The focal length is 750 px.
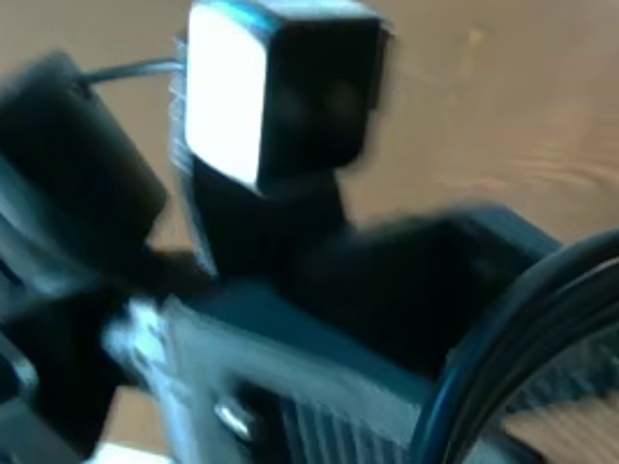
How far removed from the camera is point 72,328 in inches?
9.78

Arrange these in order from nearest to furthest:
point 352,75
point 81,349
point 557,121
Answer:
1. point 352,75
2. point 81,349
3. point 557,121

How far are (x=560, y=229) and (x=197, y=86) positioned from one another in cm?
45.4

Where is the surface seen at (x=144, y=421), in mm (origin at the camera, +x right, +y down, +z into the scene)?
(-212, 247, 981)

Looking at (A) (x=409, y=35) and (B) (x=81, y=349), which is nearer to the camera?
(B) (x=81, y=349)

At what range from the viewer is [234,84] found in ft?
0.582

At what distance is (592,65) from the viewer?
62.7 centimetres

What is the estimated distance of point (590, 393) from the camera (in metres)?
0.185

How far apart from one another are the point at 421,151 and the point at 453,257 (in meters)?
0.798

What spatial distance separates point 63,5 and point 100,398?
30.38 inches

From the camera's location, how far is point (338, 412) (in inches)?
5.52

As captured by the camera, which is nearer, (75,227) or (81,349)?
(75,227)

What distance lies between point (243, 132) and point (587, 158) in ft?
1.523

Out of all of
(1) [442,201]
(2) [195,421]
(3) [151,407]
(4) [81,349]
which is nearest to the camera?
(2) [195,421]

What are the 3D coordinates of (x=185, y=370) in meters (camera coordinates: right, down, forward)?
(-0.025, 0.029, 0.155)

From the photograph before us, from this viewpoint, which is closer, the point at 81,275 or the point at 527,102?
the point at 81,275

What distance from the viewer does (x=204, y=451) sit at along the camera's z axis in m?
0.155

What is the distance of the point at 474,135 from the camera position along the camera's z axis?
34.22 inches

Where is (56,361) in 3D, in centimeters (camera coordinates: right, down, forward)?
(-8.2, 4.3, 25.3)

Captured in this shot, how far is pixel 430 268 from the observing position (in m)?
0.213

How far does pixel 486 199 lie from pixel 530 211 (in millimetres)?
113

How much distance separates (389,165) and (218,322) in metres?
0.853

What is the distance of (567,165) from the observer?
2.003ft
